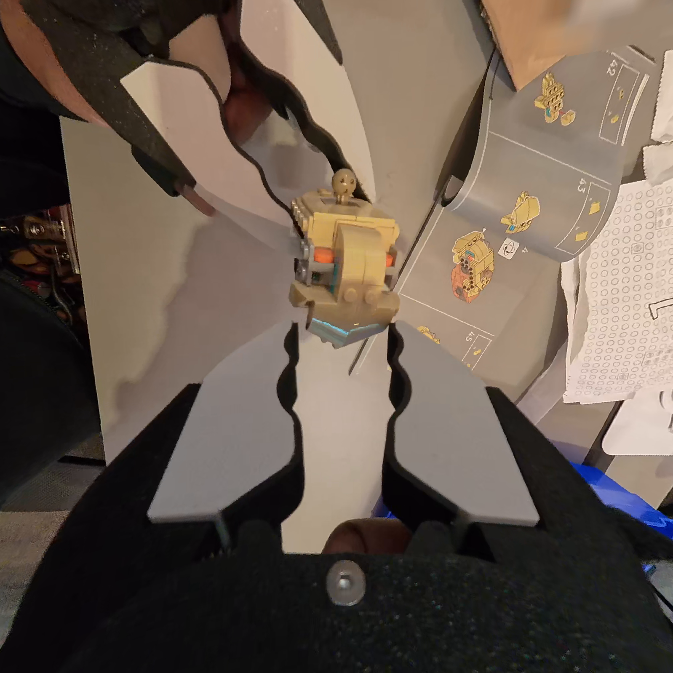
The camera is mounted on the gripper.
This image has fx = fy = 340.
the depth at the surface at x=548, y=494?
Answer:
Somewhere near 6.5 cm.
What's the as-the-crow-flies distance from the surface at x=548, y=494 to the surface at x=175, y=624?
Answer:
6.7 cm or so.
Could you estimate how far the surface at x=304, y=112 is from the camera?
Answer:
14.5 cm or so.
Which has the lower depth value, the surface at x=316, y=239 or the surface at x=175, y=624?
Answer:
It looks like the surface at x=175, y=624 is nearer.
